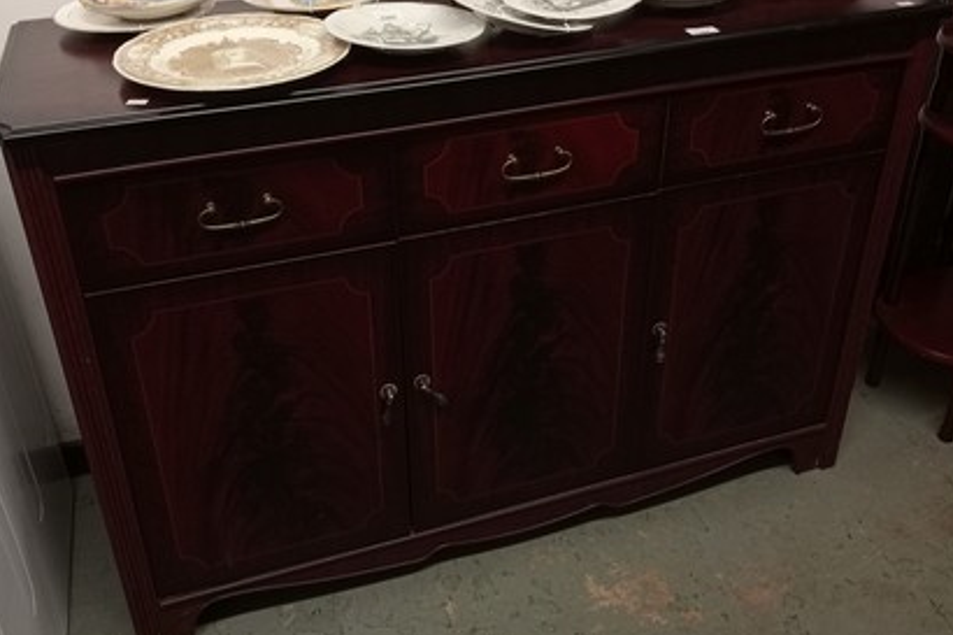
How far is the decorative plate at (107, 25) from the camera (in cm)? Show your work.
Edge pixels: (53, 12), (207, 12)
Actual size ≈ 22.2 cm
Size in pixels = 207 − 53 = 154 px
Focal length ≈ 880 px
Distance = focal length × actual size ÷ size in pixels = 880 × 22.2 ÷ 154 = 126.9 cm
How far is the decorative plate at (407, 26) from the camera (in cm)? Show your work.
Edge pixels: (325, 26), (487, 26)
Actual size ≈ 22.9 cm
Size in pixels = 487 − 325 = 162 px
Distance = focal length × actual size ÷ size in pixels = 880 × 22.9 ÷ 162 = 124.4 cm
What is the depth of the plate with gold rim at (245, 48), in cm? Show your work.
Edge pixels: (111, 61), (348, 45)
Actual size ≈ 31.5 cm
Size in pixels = √((348 − 111)² + (61 − 45)²) = 238 px
Distance = focal length × actual size ÷ size in pixels = 880 × 31.5 ÷ 238 = 116.5 cm
